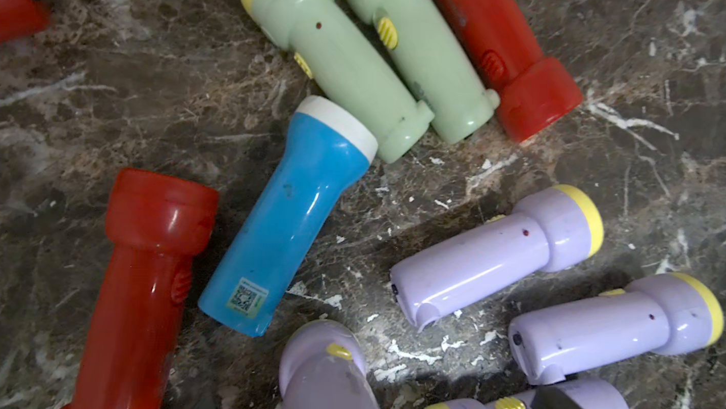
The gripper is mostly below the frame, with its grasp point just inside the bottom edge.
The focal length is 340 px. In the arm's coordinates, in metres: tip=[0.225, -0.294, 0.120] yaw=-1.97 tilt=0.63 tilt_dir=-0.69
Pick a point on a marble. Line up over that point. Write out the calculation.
Marble: pixel (697, 11)
Going straight down, the gripper lands at: (369, 404)
Error right in the image ≈ 0.298 m
Error up in the image ≈ 0.229 m
Image right, in the arm's axes = (cos(yaw), sin(yaw)) = (cos(-1.97), sin(-1.97)) = (-0.389, -0.921)
Image up, in the arm's axes = (-sin(yaw), cos(yaw)) = (0.921, -0.389)
Move = error right · image right + error up · image up = 0.298 · (-0.389, -0.921) + 0.229 · (0.921, -0.389) = (0.095, -0.364) m
Goal = tip + move = (0.225, -0.294) + (0.095, -0.364) = (0.320, -0.658) m
Distance to move = √(0.095² + (-0.364)²) = 0.376 m
Already lined up (within 0.02 m)? 0.376 ≥ 0.02, so no
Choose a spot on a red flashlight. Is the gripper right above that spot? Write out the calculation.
Red flashlight: pixel (531, 79)
Going straight down, the gripper lands at: (369, 404)
Error right in the image ≈ 0.111 m
Error up in the image ≈ 0.138 m
Image right, in the arm's axes = (cos(yaw), sin(yaw)) = (cos(-1.97), sin(-1.97)) = (-0.389, -0.921)
Image up, in the arm's axes = (-sin(yaw), cos(yaw)) = (0.921, -0.389)
Move = error right · image right + error up · image up = 0.111 · (-0.389, -0.921) + 0.138 · (0.921, -0.389) = (0.084, -0.156) m
Goal = tip + move = (0.225, -0.294) + (0.084, -0.156) = (0.309, -0.450) m
Distance to move = √(0.084² + (-0.156)²) = 0.177 m
Lined up (within 0.02 m)? 0.177 ≥ 0.02, so no
